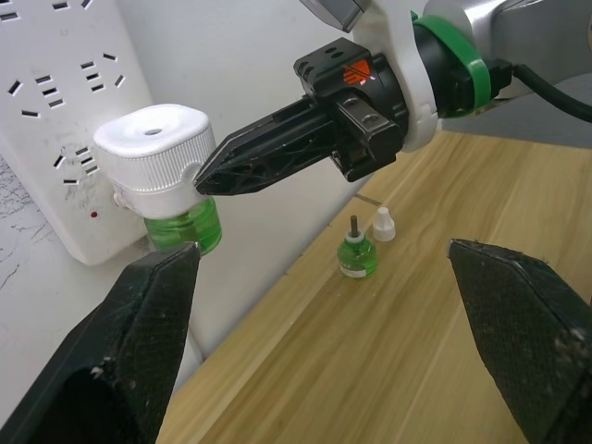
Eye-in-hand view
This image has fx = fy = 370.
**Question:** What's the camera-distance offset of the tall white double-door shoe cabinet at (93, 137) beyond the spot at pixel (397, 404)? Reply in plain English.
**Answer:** I don't see the tall white double-door shoe cabinet anywhere in the frame.

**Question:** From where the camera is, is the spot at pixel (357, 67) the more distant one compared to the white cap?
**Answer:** No.

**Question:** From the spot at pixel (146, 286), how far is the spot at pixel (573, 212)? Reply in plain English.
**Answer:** A straight line from the spot at pixel (146, 286) to the spot at pixel (573, 212) would be 508 millimetres long.

